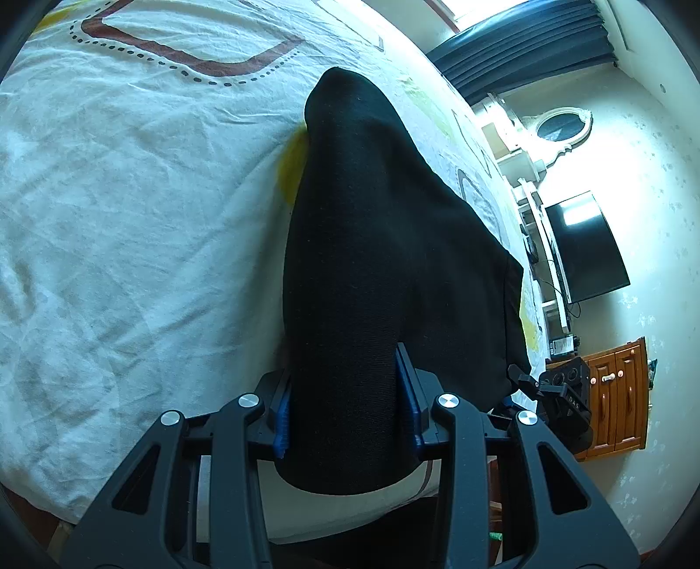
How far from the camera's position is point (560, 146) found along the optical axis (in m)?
1.762

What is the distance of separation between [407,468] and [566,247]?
2101mm

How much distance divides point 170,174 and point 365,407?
0.133 metres

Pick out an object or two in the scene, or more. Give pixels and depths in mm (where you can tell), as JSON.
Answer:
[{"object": "TV", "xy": [586, 249]}, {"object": "black pants", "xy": [358, 244], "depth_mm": 113}, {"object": "bed sheet", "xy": [131, 219], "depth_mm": 84}, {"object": "wooden cabinet", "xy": [621, 393]}]

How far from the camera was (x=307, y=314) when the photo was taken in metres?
0.100

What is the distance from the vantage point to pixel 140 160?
3.50 inches

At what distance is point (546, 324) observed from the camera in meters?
1.452

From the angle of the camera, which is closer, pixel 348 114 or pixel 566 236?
pixel 348 114

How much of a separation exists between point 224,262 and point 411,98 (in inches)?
19.08

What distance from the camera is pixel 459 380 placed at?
0.181 meters

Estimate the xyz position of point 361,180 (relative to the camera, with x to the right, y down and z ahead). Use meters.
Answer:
(0.005, -0.051, 0.127)

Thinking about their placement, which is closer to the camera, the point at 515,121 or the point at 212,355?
the point at 212,355

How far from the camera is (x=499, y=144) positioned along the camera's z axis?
1.964m

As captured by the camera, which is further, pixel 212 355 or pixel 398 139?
pixel 398 139

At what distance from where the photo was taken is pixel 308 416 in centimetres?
8.7

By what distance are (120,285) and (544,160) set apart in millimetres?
2898

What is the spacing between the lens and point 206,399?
0.296ft

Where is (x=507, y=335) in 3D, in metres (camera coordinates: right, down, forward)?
(0.172, 0.057, 0.257)
